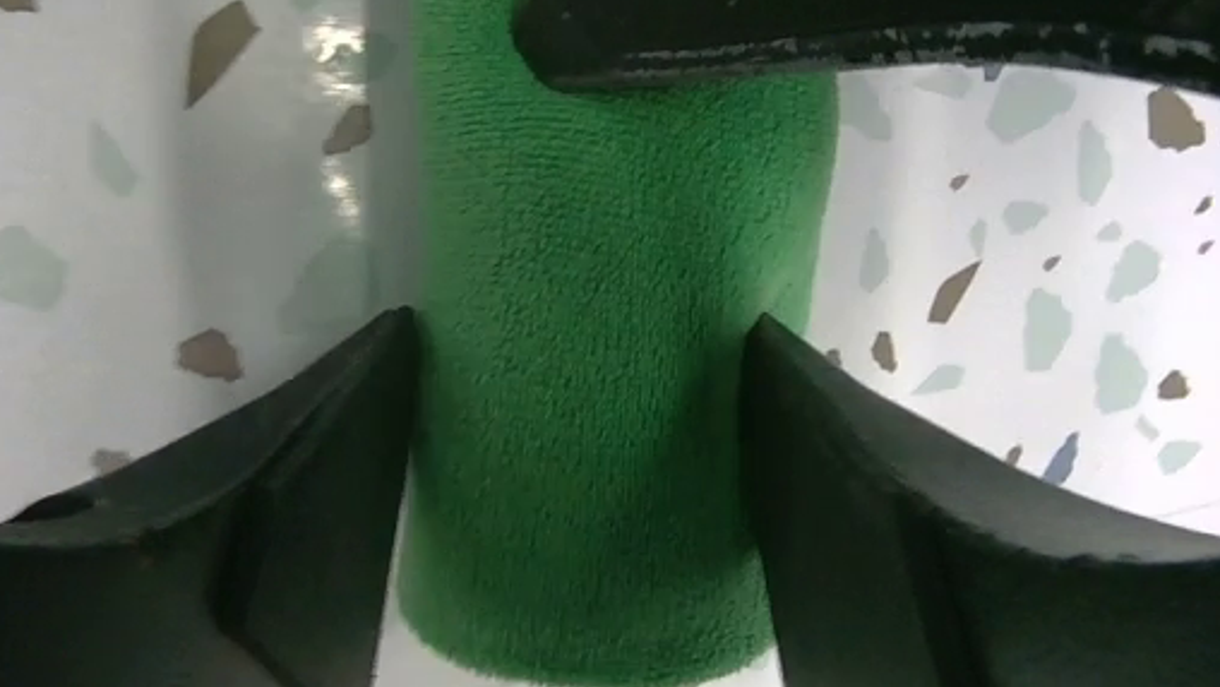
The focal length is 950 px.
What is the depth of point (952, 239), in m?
0.216
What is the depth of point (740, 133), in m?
0.127
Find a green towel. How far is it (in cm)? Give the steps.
Pixel: (613, 236)
Opposite edges: (423, 155), (829, 166)
Size in pixels = √((829 - 423)² + (166 - 155)²) = 406 px
Actual size ≈ 5.9 cm
Depth = focal length · actual size / size in pixels = 950 · 5.9 / 406 = 13.8 cm
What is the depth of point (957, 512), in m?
0.075
